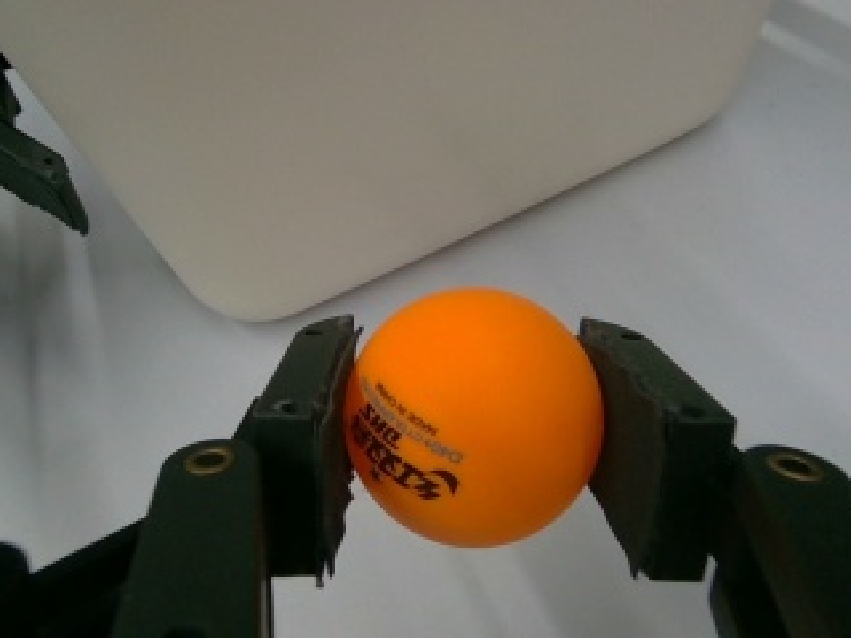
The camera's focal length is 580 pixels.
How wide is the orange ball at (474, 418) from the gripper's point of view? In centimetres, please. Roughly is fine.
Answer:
~3 centimetres
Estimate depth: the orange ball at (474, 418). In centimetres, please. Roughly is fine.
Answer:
~6 centimetres
